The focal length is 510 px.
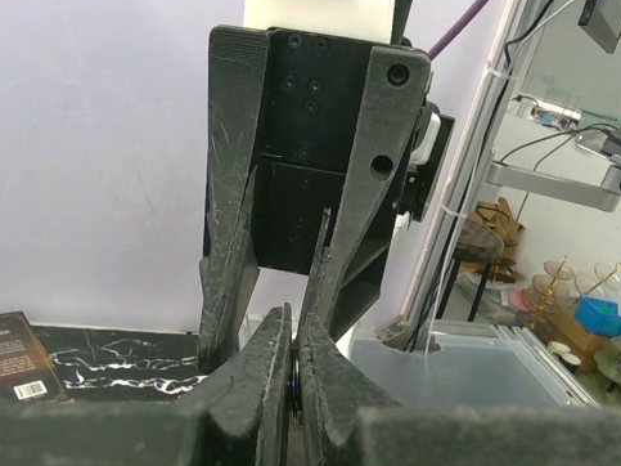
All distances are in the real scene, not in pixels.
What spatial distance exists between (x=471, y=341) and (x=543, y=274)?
80.32 inches

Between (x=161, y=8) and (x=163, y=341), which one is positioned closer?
(x=161, y=8)

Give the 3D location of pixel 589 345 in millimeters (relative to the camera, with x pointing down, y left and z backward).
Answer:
(497, -1231, -2217)

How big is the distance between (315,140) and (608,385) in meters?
2.424

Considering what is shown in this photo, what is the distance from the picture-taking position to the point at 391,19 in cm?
19.9

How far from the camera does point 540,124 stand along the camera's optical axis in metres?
3.217

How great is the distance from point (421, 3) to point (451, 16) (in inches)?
1.83

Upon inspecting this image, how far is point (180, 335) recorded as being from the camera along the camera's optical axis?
75.0cm

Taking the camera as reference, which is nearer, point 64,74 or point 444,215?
point 64,74

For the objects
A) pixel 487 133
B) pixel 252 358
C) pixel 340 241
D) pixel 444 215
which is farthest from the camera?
pixel 444 215

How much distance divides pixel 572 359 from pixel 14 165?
91.20 inches

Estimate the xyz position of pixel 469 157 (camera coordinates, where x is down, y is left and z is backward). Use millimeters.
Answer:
(-107, -228, -733)

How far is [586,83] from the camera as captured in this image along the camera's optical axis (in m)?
2.989

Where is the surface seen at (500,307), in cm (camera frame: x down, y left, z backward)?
(39.3, -100.7, -267.3)

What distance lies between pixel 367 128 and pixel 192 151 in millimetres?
539

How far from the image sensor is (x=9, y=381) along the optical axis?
0.575 metres

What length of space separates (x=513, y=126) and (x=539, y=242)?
0.957 meters

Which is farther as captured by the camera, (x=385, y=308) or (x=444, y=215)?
(x=385, y=308)

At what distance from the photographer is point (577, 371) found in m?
2.237

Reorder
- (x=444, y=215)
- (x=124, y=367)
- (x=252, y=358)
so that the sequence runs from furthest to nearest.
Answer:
(x=444, y=215) > (x=124, y=367) > (x=252, y=358)

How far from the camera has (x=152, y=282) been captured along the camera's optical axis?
2.460ft

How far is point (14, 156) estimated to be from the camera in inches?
25.38

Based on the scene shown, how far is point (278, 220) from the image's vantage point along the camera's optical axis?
0.721ft
